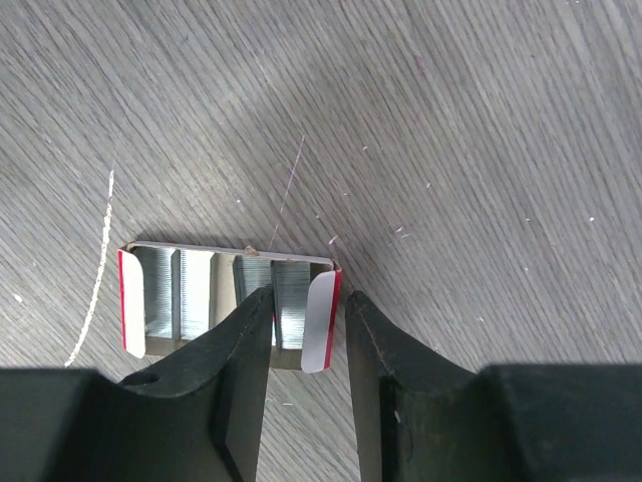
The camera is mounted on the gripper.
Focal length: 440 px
Input: farther from camera: the point at <64, 85> or the point at <210, 385>?
Output: The point at <64, 85>, by depth.
Input: How far is the point at <551, 87> from me, looking through this camera? A rough figure will do.
Output: I'd say 13 cm.
Input: What's the depth of the point at <513, 178> in this frame? A rough figure will do.
Output: Roughly 14 cm.
Input: please estimate depth for the point at <570, 131>
A rough figure will do.
Output: Approximately 13 cm.
Input: Estimate how far from the lens the point at <417, 110> is. A rough figure will do.
Output: Its depth is about 13 cm.
Input: Is it more than 6 cm from the camera to the point at <249, 169>? Answer yes or no.
Output: Yes
